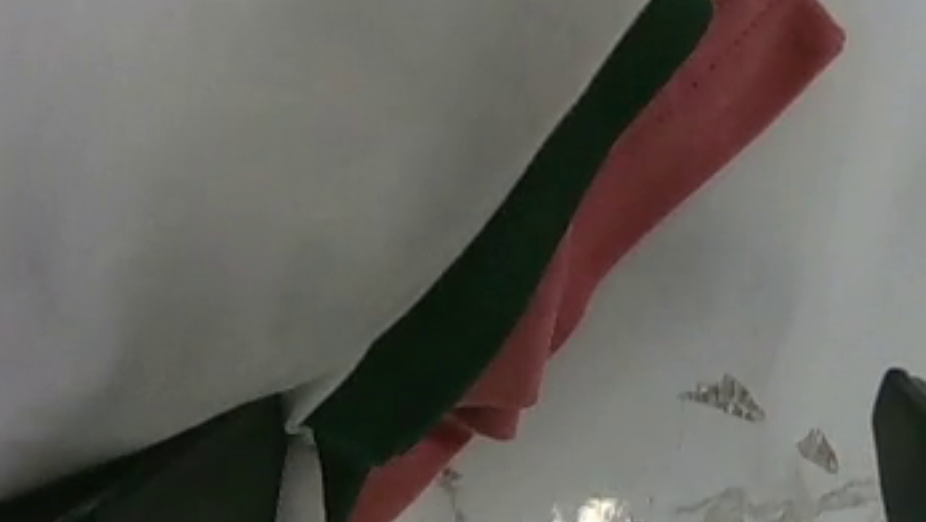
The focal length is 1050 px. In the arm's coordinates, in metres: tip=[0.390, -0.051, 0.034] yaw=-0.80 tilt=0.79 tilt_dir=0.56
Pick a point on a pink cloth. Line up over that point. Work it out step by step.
Pink cloth: pixel (772, 35)
Where the gripper would land: (546, 378)
Gap right in the picture ≈ 0.035 m
Gap up in the picture ≈ 0.054 m
Picture right, in the arm's axes = (cos(yaw), sin(yaw)) = (cos(-0.80), sin(-0.80)) = (0.697, -0.717)
Picture up, in the arm's axes = (-sin(yaw), cos(yaw)) = (0.717, 0.697)
Move = gap right × picture right + gap up × picture up = 0.035 × (0.697, -0.717) + 0.054 × (0.717, 0.697) = (0.063, 0.013) m
Goal = tip + move = (0.390, -0.051) + (0.063, 0.013) = (0.453, -0.038) m
Distance to move = √(0.063² + 0.013²) = 0.064 m
Lined up before the move (within 0.02 m)? 0.064 ≥ 0.02, so no
